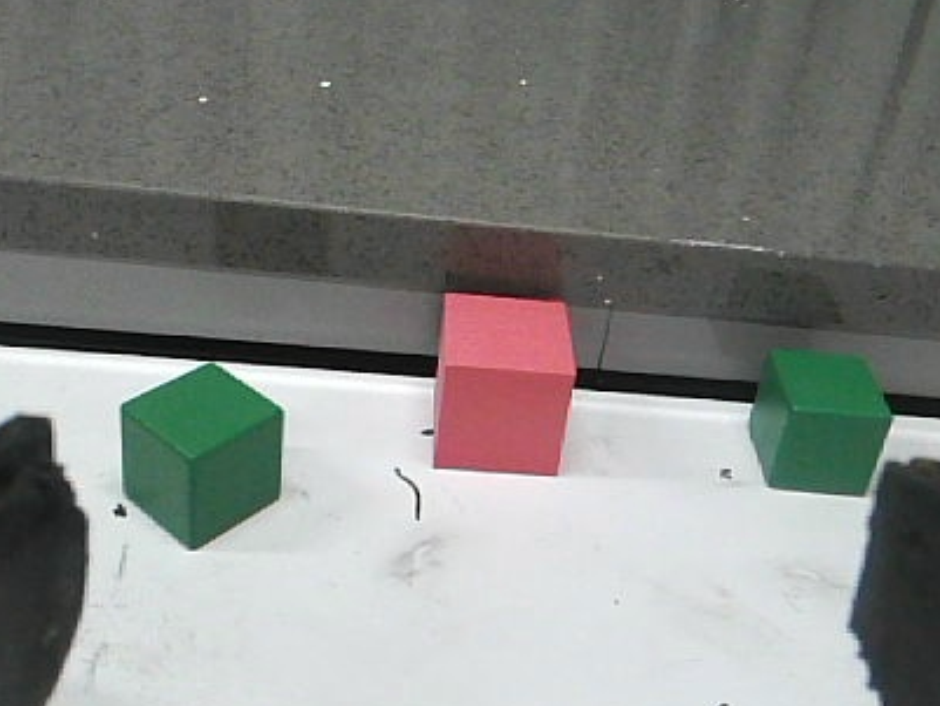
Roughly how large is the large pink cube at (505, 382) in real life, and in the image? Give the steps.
Actual size ≈ 8.1 cm
Opposite edges: (500, 469), (511, 298)
Size in the image = sqrt((511 - 500)^2 + (469 - 298)^2) = 171 px
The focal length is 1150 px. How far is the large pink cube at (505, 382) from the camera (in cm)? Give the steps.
Depth = focal length * actual size / size in the image = 1150 * 8.1 / 171 = 54.5 cm
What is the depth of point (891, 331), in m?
0.592
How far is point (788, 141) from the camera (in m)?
0.688
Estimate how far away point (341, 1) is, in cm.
80.8
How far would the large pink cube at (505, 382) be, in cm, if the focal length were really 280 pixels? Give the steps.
Depth = focal length * actual size / size in the image = 280 * 8.1 / 171 = 13.3 cm
